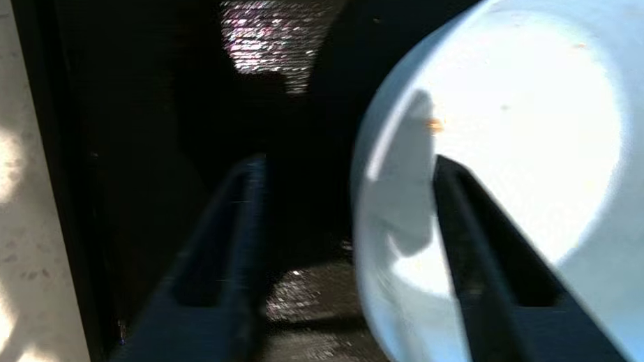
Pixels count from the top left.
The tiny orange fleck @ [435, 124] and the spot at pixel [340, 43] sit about 1.5 in from each other.
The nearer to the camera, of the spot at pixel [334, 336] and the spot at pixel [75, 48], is the spot at pixel [75, 48].
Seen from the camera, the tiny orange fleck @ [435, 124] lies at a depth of 5.2 in.
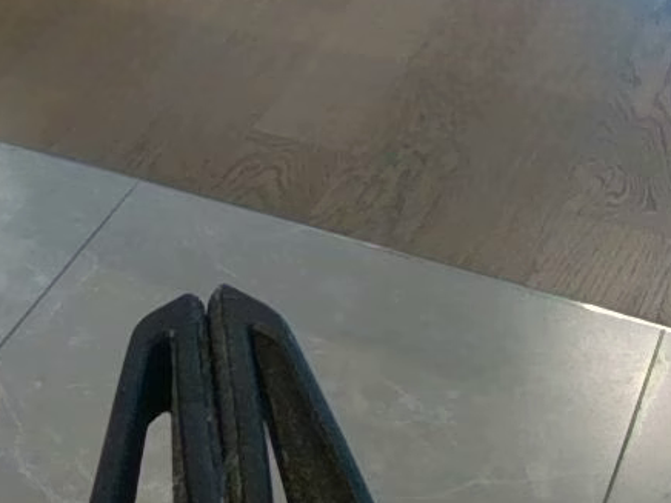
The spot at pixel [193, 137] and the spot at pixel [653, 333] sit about 22.0 in from each other.
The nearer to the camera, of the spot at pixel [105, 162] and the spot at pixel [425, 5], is the spot at pixel [105, 162].
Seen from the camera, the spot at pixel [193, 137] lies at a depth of 48.2 in.
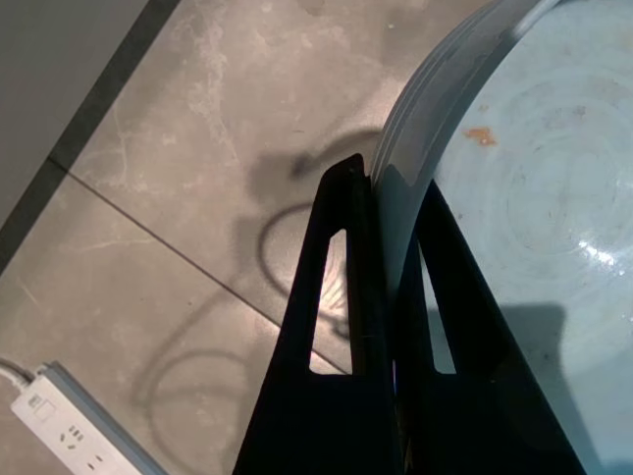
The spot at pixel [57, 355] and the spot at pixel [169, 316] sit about 4.9 in from each other.
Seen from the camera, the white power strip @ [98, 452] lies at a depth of 25.7 in.
